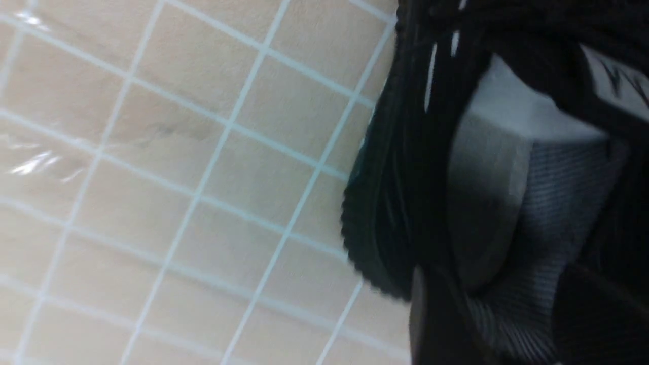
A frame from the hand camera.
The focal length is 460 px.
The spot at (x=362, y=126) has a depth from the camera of 227 mm.
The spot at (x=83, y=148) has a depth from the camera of 213 mm.
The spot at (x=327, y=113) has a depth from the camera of 223 mm.
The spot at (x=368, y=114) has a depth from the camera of 226 mm.
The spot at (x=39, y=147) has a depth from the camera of 211 mm.
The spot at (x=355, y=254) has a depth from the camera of 232 mm.
